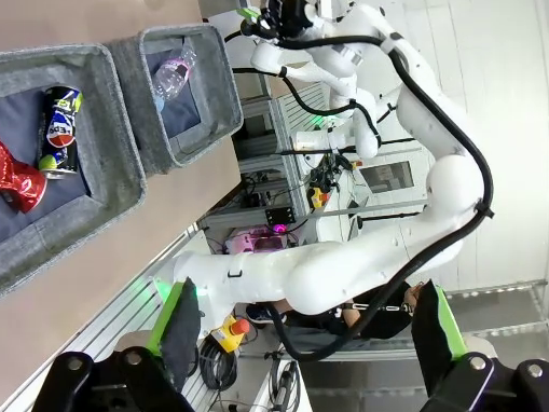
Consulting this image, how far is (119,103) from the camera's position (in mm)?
475

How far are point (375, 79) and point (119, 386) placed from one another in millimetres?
3558

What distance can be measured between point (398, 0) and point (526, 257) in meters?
2.87

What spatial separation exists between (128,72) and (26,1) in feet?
0.63

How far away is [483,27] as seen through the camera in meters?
2.91

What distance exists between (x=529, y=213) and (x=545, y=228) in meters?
0.28

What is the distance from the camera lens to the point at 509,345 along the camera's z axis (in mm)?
3230

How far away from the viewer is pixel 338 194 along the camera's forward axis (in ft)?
8.12

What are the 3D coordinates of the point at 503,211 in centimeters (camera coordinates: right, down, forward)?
(224.9, 7.1, 342.5)

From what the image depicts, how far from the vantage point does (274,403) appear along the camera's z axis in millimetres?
1047

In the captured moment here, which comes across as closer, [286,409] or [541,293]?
[286,409]

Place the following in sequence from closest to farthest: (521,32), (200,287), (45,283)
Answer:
1. (45,283)
2. (200,287)
3. (521,32)

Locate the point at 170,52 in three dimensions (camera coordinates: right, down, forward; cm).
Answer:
(-20.4, -29.8, 70.8)

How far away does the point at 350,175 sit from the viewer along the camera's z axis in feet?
9.27

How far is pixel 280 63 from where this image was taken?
143.5 centimetres

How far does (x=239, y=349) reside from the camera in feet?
4.03

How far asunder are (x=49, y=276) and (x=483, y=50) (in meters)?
3.65

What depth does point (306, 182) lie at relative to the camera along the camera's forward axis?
2.03 metres

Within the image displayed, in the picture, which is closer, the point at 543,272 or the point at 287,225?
the point at 287,225

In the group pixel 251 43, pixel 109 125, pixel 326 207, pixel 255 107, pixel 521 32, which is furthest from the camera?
pixel 521 32

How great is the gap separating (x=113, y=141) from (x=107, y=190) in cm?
7.1

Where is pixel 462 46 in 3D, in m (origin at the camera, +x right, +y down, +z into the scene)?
(1.671, -1.417, 3.034)

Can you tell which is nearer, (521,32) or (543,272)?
(521,32)
